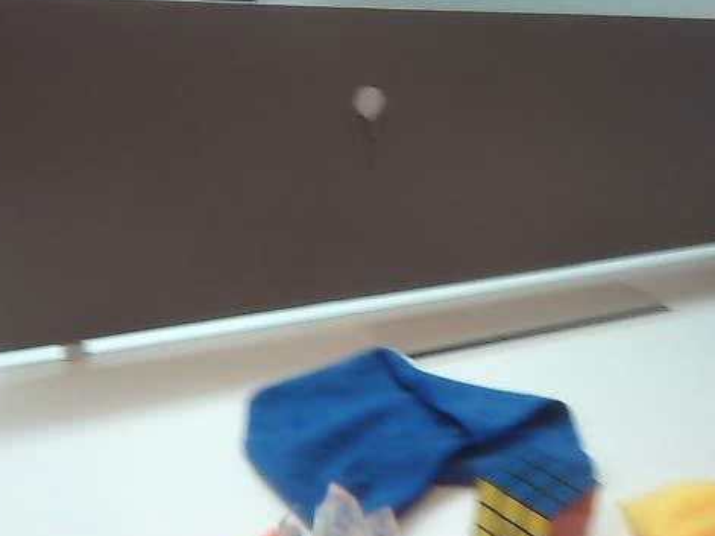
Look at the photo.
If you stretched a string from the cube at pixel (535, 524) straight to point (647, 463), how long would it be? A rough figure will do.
19 cm
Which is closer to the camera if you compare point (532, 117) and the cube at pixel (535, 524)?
the cube at pixel (535, 524)
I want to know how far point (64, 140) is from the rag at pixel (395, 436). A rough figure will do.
40 cm
